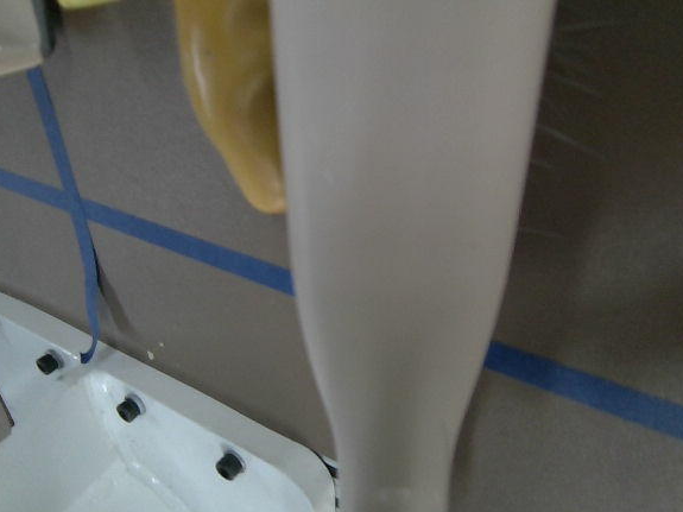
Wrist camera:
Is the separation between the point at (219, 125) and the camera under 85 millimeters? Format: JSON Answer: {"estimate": false}
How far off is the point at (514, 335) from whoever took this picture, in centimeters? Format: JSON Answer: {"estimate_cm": 14.4}
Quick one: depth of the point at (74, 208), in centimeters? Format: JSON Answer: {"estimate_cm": 22.9}
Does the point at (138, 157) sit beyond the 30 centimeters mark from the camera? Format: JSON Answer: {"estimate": false}
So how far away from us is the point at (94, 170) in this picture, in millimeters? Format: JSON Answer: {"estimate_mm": 209}
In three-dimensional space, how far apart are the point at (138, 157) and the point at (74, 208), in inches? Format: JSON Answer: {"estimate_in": 2.3}
